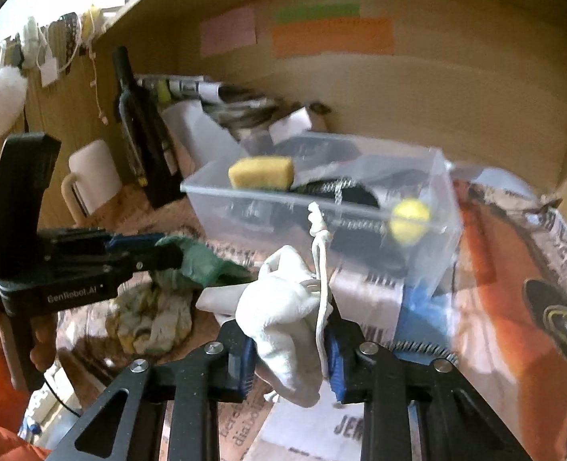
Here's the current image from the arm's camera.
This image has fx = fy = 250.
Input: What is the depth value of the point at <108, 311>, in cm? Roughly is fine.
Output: 18 centimeters
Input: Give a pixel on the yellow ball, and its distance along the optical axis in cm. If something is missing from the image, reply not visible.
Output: <408, 218>, 15 centimeters
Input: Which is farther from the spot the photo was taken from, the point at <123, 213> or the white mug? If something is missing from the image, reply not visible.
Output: the point at <123, 213>
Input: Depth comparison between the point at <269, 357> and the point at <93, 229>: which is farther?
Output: the point at <93, 229>
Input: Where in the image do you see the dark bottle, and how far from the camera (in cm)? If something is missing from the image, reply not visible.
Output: <138, 128>, 31 centimeters
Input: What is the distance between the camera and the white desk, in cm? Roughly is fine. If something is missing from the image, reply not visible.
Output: not visible
